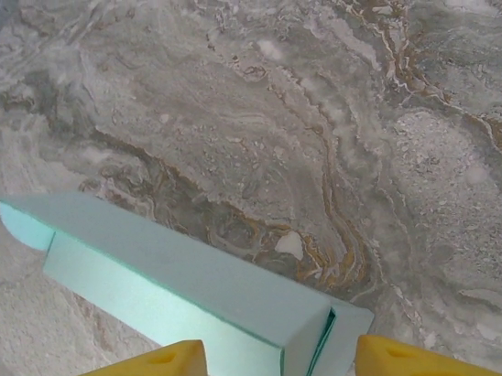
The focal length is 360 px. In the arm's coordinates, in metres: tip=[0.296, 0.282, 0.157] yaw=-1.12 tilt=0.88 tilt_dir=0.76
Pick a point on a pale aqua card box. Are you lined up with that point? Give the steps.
Pale aqua card box: at (280, 338)
Spot straight below the gripper: (328, 356)
Offset right in the picture ≈ -0.009 m
Offset up in the picture ≈ 0.006 m
Picture right, in the arm's axes = (cos(yaw), sin(yaw)) = (cos(-1.12), sin(-1.12)) = (0.436, -0.900)
Picture up, in the arm's axes = (-sin(yaw), cos(yaw)) = (0.900, 0.436)
Move = offset right · picture right + offset up · picture up = -0.009 · (0.436, -0.900) + 0.006 · (0.900, 0.436) = (0.001, 0.011) m
Target = tip + move = (0.296, 0.282) + (0.001, 0.011) = (0.297, 0.293) m
Length of the move = √(0.001² + 0.011²) = 0.011 m
Lined up (within 0.02 m)? 0.011 < 0.02, so yes
